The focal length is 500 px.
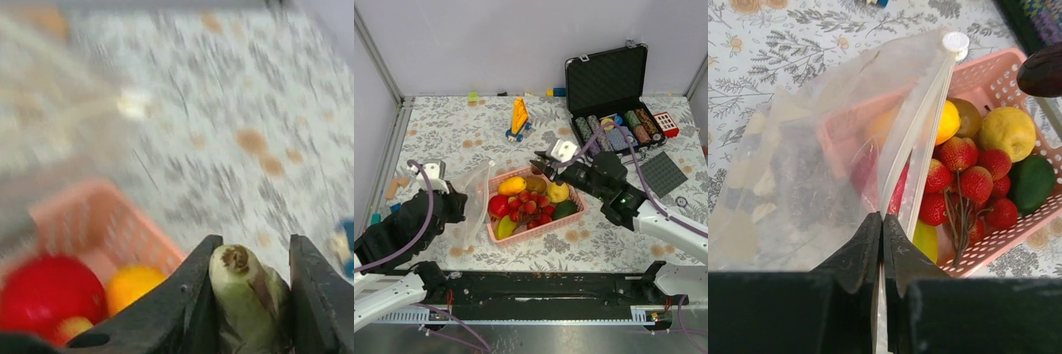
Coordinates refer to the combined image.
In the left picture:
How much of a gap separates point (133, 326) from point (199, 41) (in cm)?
64.5

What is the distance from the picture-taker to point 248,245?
496 millimetres

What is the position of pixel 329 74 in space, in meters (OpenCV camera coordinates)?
(0.224, -0.151, 0.717)

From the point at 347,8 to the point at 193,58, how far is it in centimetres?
27.2

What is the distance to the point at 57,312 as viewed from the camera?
0.345 metres

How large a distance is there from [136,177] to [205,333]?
42.3 cm

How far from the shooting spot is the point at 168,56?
65.6 cm

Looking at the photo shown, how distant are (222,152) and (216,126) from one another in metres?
0.042

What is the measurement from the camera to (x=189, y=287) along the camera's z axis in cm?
10.1

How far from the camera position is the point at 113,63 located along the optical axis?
0.622 m

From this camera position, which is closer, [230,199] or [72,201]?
[72,201]

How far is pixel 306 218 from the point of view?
53.4 centimetres

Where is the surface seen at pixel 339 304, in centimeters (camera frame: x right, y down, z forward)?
(2.9, 2.3, 8.7)

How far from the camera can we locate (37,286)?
35.3 centimetres

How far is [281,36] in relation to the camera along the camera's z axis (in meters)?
0.751

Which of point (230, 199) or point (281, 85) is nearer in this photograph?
point (230, 199)

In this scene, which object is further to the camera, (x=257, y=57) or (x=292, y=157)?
(x=257, y=57)
